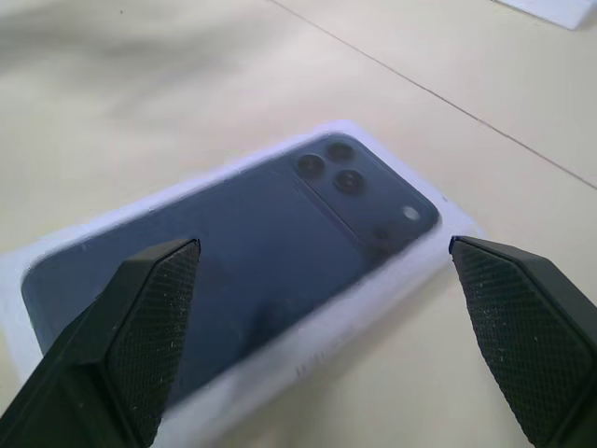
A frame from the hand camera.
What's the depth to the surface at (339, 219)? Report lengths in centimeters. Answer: 17.1
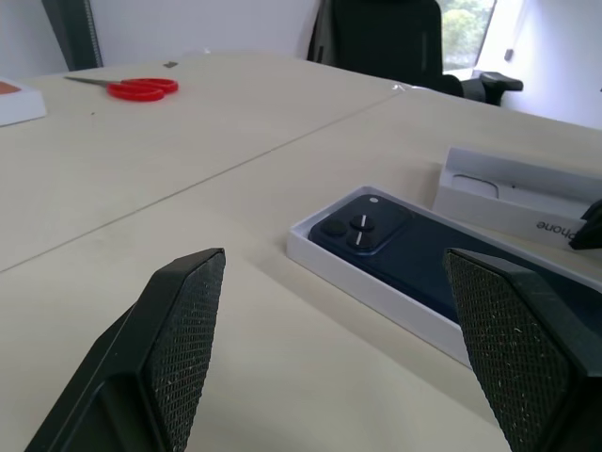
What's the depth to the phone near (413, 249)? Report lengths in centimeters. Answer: 23.0
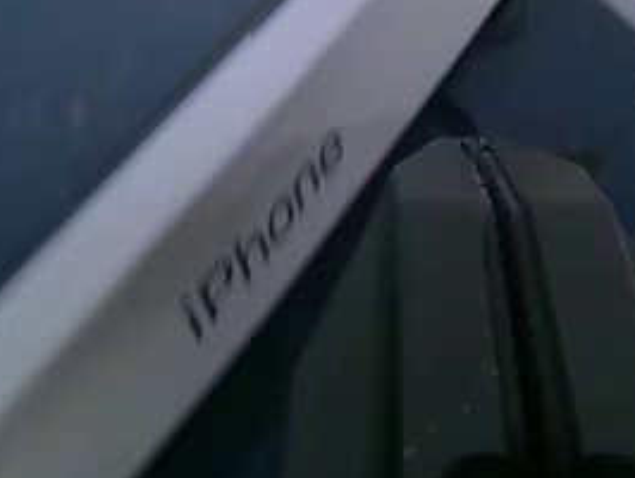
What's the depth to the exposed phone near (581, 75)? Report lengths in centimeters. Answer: 14.8
